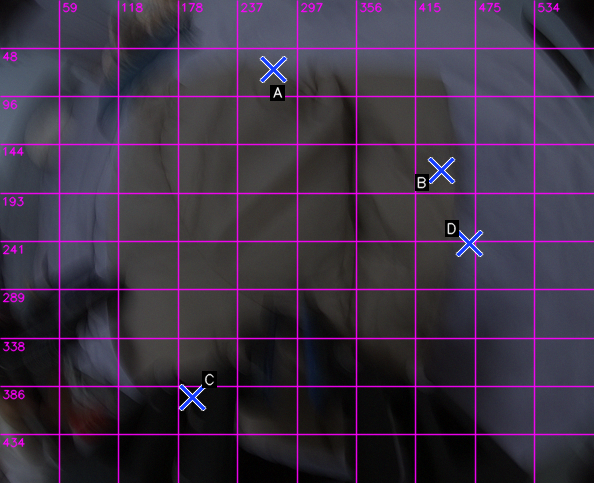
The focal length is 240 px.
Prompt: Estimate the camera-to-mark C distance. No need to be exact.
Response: I'd say 0.06 m.

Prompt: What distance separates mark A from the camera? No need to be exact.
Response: Estimated at 0.13 m.

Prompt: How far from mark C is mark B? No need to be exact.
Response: Roughly 0.14 m in a straight line.

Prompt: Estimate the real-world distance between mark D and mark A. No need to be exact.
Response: Somewhere around 0.19 m.

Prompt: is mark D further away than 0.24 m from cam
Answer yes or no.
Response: no

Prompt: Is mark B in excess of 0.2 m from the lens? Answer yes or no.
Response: no

